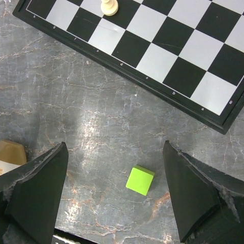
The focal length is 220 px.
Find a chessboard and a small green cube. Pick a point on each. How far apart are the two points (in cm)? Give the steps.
Chessboard: pixel (167, 46), depth ~ 25.1 cm
Small green cube: pixel (140, 180), depth ~ 24.5 cm
Difference in the image plane ~ 15.5 cm
Depth difference = 25.1 - 24.5 = 0.6 cm
Straight-line distance = sqrt(difference in the image plane**2 + depth difference**2) = sqrt(15.5**2 + 0.6**2) = 15.5 cm
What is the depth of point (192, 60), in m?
0.24
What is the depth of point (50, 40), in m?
0.31
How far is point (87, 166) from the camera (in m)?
0.28
